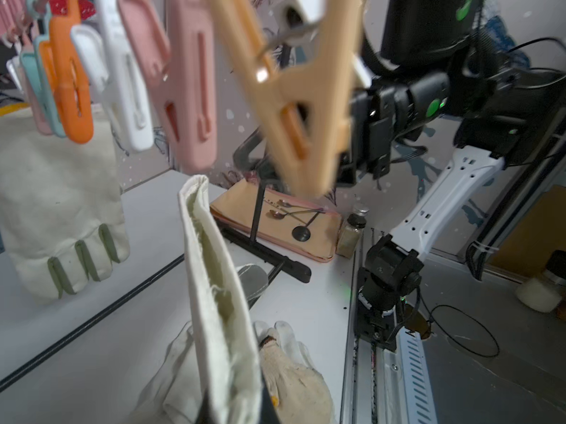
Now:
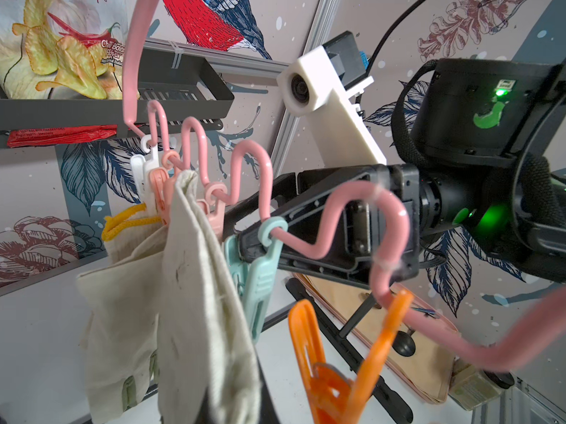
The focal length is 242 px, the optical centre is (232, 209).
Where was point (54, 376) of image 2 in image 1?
out of view
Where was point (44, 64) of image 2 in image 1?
out of view
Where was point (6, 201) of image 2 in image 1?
out of view
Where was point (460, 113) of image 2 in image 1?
moved
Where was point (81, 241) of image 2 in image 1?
out of view
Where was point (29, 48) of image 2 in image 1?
out of view
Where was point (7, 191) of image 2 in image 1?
out of view
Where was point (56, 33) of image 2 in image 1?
out of view
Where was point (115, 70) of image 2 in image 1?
out of view
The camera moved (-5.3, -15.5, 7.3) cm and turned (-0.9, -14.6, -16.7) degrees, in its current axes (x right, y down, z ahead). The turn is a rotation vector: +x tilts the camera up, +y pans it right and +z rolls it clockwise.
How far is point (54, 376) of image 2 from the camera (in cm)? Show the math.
In image 1: out of view, so can't triangulate
Depth by eye ≈ 37.9 cm
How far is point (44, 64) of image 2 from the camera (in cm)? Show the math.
In image 1: out of view, so can't triangulate
Depth by eye ≈ 27.1 cm
